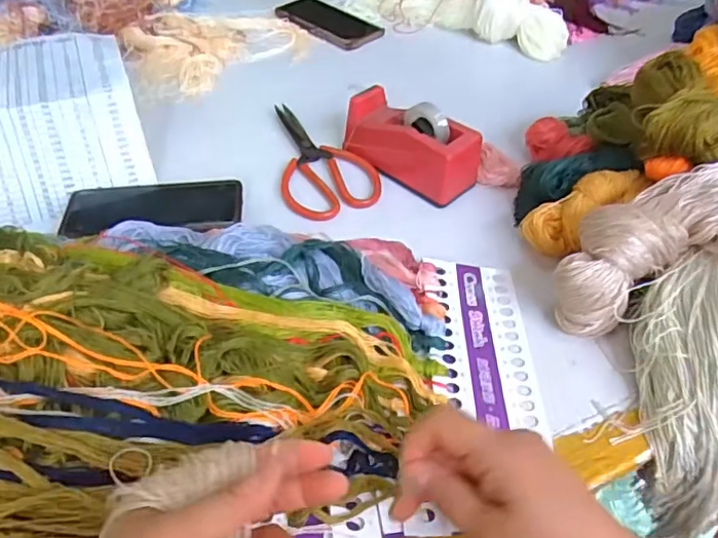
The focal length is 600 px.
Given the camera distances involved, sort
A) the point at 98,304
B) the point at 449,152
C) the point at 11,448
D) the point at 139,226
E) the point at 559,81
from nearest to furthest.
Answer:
the point at 11,448 < the point at 98,304 < the point at 139,226 < the point at 449,152 < the point at 559,81

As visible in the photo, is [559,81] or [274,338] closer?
[274,338]

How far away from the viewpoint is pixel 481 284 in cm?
54.3

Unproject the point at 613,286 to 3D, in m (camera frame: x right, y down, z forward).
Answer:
(0.200, 0.014, 0.463)

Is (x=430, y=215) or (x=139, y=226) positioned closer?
(x=139, y=226)

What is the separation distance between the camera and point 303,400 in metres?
0.443

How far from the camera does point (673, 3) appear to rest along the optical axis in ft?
3.220

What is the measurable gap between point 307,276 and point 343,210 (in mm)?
129

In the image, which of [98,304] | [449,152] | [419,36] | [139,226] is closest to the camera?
[98,304]

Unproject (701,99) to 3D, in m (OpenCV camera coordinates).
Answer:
(0.276, -0.137, 0.472)

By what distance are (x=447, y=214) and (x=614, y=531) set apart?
1.210 feet

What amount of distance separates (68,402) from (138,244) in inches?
5.80

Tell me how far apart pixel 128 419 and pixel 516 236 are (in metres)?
0.382

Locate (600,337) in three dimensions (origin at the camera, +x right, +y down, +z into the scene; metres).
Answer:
(0.205, 0.058, 0.501)

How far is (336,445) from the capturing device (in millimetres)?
423

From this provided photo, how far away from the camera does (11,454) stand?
395 mm

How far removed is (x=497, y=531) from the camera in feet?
0.993

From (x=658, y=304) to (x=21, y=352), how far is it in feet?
1.532

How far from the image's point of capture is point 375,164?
654 mm

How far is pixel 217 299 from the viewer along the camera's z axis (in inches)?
19.01

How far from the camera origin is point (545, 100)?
2.534ft

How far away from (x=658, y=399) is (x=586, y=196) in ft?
0.619

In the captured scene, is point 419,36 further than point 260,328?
Yes
